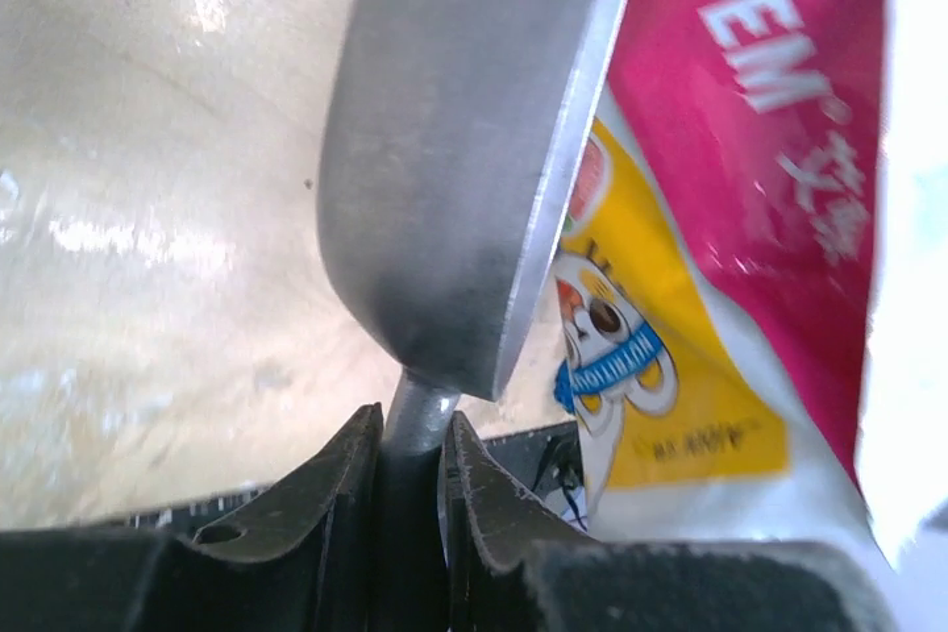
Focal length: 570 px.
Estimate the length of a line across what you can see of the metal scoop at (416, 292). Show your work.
Physical size ≈ 3.8 cm
Edge pixels: (327, 267), (528, 324)
Apparent size = √((528 - 327)² + (324 - 267)²) = 209 px
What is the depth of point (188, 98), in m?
0.182
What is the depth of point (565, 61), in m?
0.080
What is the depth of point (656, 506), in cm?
28.8
